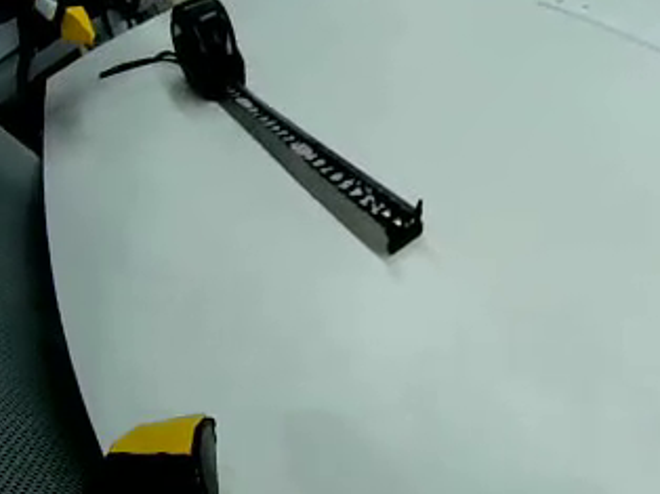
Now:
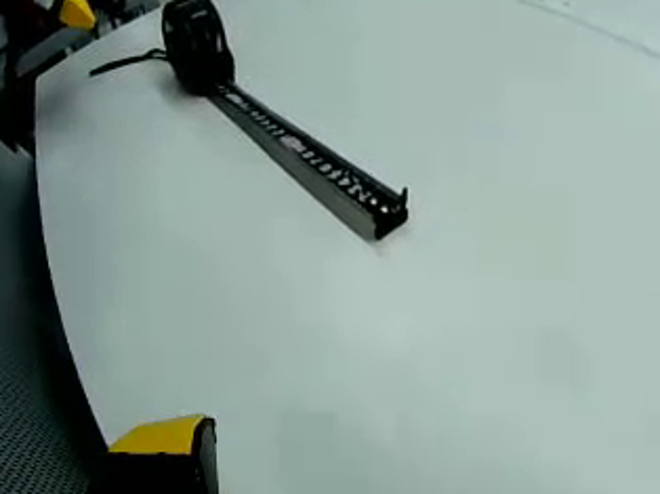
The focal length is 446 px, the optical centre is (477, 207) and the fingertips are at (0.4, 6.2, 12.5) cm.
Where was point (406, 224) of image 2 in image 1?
[420, 238]
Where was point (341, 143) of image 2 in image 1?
[353, 151]
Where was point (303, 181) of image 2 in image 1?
[313, 190]
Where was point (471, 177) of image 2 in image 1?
[489, 186]
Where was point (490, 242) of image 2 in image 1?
[508, 256]
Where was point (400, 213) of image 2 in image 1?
[414, 226]
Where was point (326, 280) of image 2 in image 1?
[335, 290]
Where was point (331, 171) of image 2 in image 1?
[342, 180]
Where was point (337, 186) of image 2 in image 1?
[348, 196]
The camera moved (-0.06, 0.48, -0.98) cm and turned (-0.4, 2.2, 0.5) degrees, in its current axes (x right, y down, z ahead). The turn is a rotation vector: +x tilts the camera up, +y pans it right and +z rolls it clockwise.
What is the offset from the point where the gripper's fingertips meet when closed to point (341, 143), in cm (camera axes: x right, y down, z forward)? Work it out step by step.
Same point in image 1: (353, 151)
Lens distortion: small
Corrected for the turn = (353, 151) rotated by (0.4, -2.2, -0.5) degrees = (334, 148)
Disparity in x = 334 - 341 = -7 px, too small to triangulate
Depth ≈ 29.9 cm
Right of the camera ≈ -9.4 cm
Down from the camera ≈ -4.4 cm
Offset = (right, down, depth) - fingertips = (-9.4, -4.4, 29.9) - (0.4, 6.2, 12.5) = (-9.8, -10.6, 17.4) cm
Would the fingertips close on that exact spot? no
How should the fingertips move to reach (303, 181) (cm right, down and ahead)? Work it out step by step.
Same point in image 1: (313, 190)
Lens distortion: too large to triangulate
Depth ≈ 26.8 cm
Right of the camera ≈ -11.0 cm
Down from the camera ≈ -1.6 cm
Offset = (right, down, depth) - fingertips = (-11.0, -1.6, 26.8) - (0.4, 6.2, 12.5) = (-11.4, -7.8, 14.3) cm
Would the fingertips close on that exact spot? no
